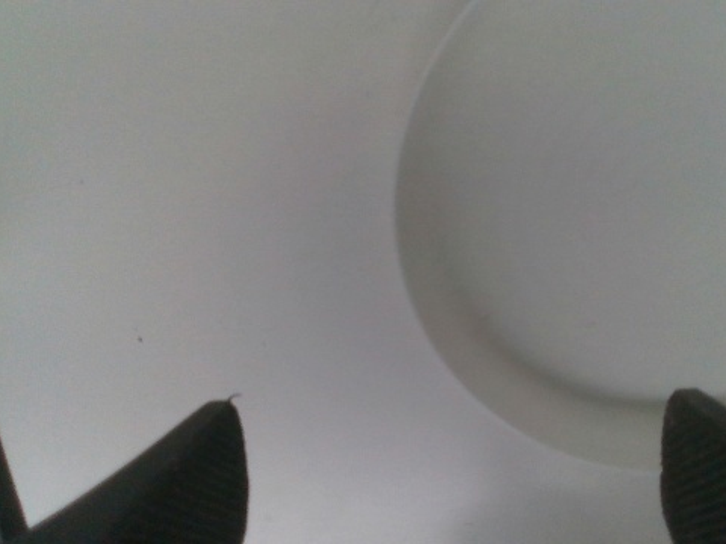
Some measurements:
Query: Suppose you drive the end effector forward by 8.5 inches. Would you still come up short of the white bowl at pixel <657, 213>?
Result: no
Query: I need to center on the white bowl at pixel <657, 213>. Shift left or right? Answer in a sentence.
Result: In the photo, the white bowl at pixel <657, 213> is found to the right of the gripper.
